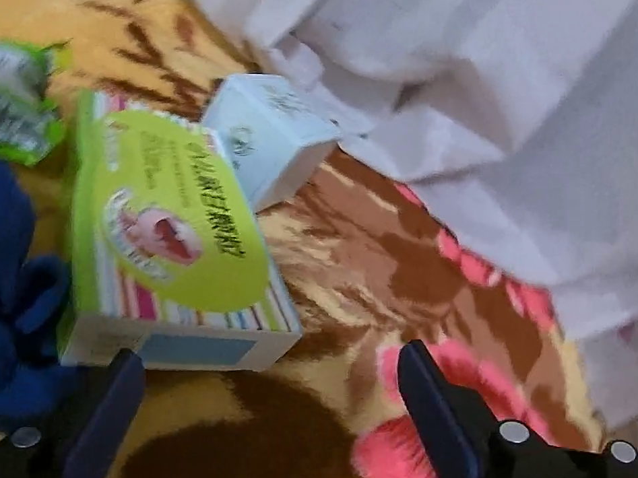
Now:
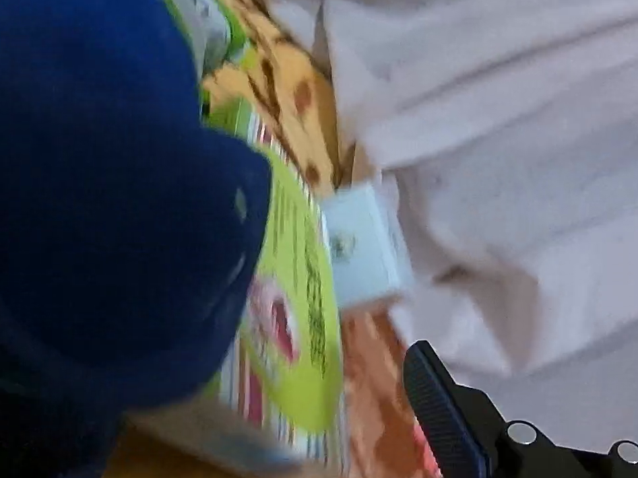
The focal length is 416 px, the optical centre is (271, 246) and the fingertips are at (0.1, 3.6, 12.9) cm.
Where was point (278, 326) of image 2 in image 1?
[166, 239]
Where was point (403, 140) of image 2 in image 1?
[279, 11]
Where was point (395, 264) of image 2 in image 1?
[294, 130]
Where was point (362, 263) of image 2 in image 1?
[264, 145]
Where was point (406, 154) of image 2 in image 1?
[288, 21]
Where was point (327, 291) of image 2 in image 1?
[230, 188]
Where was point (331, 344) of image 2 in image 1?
[246, 228]
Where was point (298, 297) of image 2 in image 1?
[190, 207]
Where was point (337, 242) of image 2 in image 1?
[234, 140]
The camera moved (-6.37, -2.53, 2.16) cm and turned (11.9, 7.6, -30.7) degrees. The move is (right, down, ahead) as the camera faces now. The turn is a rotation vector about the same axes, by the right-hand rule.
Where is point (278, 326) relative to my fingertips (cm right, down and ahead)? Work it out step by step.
Match in image 1: (166, 239)
Lens distortion: small
Without the rotation = (166, 239) rotated by (-11.9, -7.6, 30.7) degrees = (103, 253)
Shift in x = 103 − 278 = -175 px
Pixels from centre = 103 − 271 = -168 px
Depth = (focal length × move right − pixels from centre × move ahead) ÷ shift = (416 × (-6.37) − (-168) × 2.16) ÷ (-175) = (-2649.92 − (-362.88)) ÷ (-175) = -2287.04 ÷ (-175) = 13.1 cm
Right of the camera = (x − centre x) × depth ÷ focal length = (278 − 271) × 13.1 ÷ 416 = 0.2 cm
Down from the camera = (y − centre y) × depth ÷ focal length = (326 − 246) × 13.1 ÷ 416 = 2.5 cm
Offset = (right, down, depth) − fingertips = (0.2, 2.5, 13.1) − (0.1, 3.6, 12.9) = (0.1, -1.1, 0.2) cm
Would the fingertips close on that exact spot? maybe
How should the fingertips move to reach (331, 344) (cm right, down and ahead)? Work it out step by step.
Match in image 1: (246, 228)
Lens distortion: small
Without the rotation = (246, 228) rotated by (-11.9, -7.6, 30.7) degrees = (182, 286)
Shift in x = 182 − 331 = -149 px
Pixels from centre = 182 − 271 = -89 px
Depth = (focal length × move right − pixels from centre × move ahead) ÷ shift = (416 × (-6.37) − (-89) × 2.16) ÷ (-149) = (-2649.92 − (-192.24)) ÷ (-149) = -2457.68 ÷ (-149) = 16.5 cm
Right of the camera ≈ 2.5 cm
Down from the camera ≈ 4.0 cm
Offset = (right, down, depth) − fingertips = (2.5, 4.0, 16.5) − (0.1, 3.6, 12.9) = (2.4, 0.4, 3.6) cm
Would the fingertips close on that exact spot? no
